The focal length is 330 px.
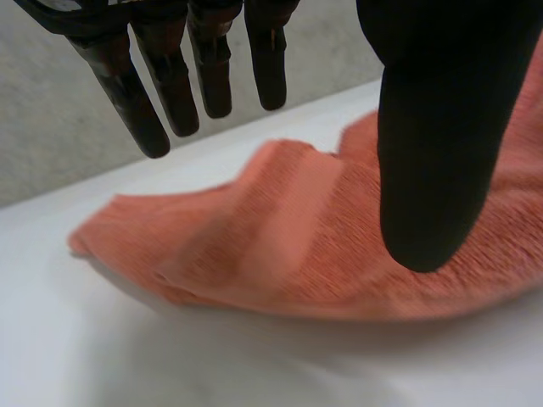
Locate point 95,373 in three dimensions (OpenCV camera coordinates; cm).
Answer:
(-11.1, 10.5, 20.7)

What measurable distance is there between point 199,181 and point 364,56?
69.6 cm

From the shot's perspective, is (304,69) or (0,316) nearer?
(0,316)

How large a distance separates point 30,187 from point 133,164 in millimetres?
170

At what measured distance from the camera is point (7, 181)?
0.544 meters

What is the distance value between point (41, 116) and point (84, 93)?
79 mm

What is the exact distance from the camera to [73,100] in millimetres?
569

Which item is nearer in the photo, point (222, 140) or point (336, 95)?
point (222, 140)

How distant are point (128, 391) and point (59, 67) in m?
0.558

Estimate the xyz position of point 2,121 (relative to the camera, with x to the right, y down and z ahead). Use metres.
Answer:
(-0.428, -0.134, 0.523)

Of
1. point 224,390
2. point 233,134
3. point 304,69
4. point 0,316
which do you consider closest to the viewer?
point 224,390

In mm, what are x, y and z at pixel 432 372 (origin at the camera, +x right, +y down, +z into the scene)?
(92, 96, 190)

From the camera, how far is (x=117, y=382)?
20.1 cm

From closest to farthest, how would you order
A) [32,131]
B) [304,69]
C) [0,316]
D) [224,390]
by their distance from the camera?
[224,390] → [0,316] → [32,131] → [304,69]

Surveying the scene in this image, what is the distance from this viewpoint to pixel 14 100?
52.6 centimetres

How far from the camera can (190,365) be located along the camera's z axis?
0.678 ft

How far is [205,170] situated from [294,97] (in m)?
0.414

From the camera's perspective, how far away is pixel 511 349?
19.7 cm

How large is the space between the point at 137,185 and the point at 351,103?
521mm

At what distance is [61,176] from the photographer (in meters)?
0.586

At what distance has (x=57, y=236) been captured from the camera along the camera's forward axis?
37.3cm

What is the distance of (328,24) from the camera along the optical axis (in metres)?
0.827

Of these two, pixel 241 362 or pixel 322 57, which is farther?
pixel 322 57
